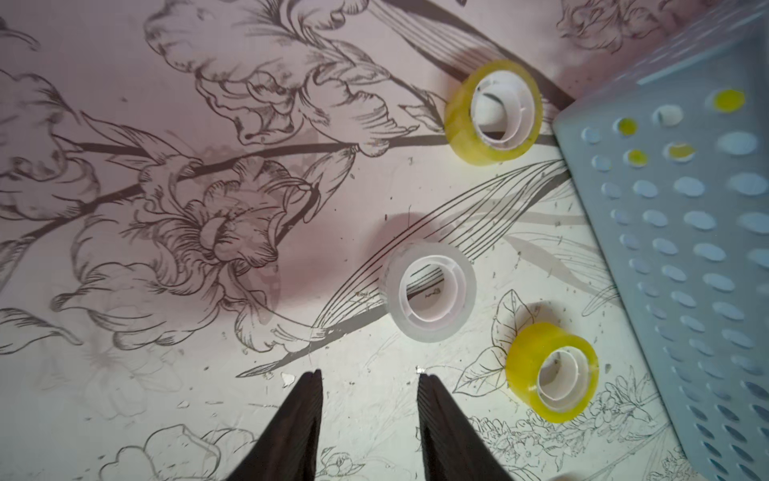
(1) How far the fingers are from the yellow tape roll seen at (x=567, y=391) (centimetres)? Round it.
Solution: 14
